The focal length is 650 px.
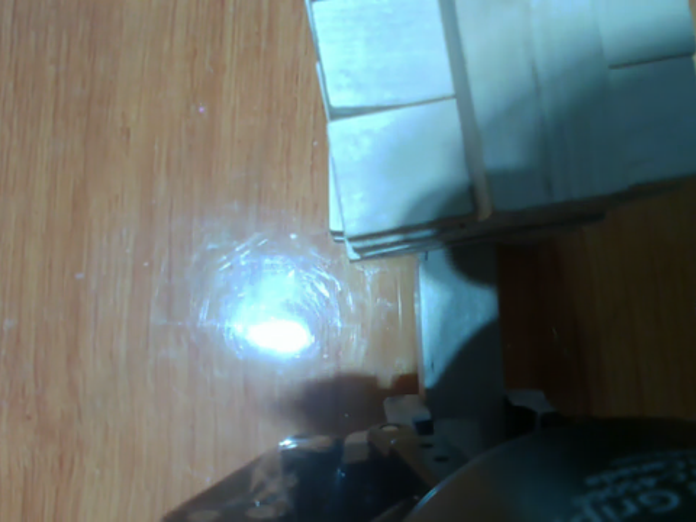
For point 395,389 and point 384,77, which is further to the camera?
point 395,389

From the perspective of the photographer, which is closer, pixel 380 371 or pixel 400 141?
pixel 400 141

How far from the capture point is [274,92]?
252 millimetres

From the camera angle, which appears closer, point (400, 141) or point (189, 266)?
point (400, 141)

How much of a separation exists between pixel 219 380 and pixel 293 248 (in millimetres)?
57

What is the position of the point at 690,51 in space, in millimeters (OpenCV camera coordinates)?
(69, -42, 133)

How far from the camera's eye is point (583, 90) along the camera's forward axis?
12.4 centimetres

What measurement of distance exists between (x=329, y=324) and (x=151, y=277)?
7.0 centimetres

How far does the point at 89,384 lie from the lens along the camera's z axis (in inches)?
9.74

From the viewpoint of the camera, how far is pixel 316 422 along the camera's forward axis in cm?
24.7

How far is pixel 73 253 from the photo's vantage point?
0.818 feet

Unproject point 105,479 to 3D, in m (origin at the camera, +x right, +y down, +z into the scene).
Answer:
(-0.091, 0.081, 0.246)

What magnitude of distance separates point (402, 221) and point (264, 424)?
13.7 cm

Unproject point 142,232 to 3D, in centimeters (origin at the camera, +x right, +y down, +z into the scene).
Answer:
(-7.8, -1.1, 24.9)

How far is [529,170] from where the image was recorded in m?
0.123

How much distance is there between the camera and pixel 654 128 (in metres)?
0.133

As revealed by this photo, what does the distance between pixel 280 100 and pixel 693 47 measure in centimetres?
15.3

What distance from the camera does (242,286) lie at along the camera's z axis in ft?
0.817

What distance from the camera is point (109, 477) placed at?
24.6cm

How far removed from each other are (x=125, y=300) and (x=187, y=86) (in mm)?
85
